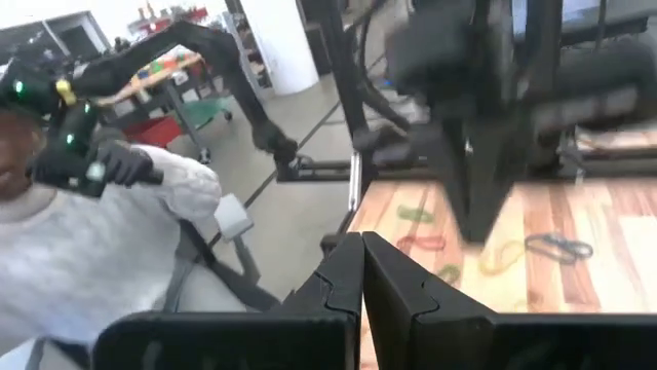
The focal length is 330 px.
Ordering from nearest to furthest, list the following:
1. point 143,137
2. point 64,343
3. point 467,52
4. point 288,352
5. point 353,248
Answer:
point 288,352 < point 353,248 < point 467,52 < point 64,343 < point 143,137

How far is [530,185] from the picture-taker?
0.64 metres

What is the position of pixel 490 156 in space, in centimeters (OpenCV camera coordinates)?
(9.9, -1.9, 20.5)

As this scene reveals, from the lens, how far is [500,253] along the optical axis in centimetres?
53.4

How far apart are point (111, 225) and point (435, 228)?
0.68m

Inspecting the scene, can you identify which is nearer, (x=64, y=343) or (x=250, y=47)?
(x=64, y=343)

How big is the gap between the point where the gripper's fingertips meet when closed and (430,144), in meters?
0.14

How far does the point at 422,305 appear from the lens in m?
0.06

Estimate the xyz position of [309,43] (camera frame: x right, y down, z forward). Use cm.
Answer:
(-27.8, -197.3, 455.7)

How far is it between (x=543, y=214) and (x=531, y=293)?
0.18 metres

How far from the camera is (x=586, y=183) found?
603mm

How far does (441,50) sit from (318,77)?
15.936ft

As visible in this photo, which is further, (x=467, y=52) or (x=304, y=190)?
(x=304, y=190)

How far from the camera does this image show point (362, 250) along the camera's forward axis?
0.295ft

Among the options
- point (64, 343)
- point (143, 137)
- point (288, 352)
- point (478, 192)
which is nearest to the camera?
point (288, 352)

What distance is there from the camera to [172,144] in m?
4.05

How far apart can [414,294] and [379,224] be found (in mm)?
619

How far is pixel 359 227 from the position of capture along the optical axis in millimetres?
687

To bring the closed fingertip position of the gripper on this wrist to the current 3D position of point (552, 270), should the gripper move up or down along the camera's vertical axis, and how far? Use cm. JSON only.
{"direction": "down", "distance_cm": 10.3}

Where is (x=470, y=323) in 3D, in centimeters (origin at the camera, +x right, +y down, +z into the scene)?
(1.7, 1.7, 4.1)

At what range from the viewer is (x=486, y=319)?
37 millimetres

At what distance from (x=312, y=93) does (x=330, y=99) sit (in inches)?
20.04

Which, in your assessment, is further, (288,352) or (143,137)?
(143,137)

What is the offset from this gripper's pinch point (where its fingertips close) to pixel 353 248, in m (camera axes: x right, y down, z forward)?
(-0.004, -0.002, -0.019)

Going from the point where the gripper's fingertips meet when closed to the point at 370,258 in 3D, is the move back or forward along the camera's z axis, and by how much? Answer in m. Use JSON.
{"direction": "back", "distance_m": 0.022}

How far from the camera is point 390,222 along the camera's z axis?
671 millimetres

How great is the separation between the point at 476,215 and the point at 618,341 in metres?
0.18
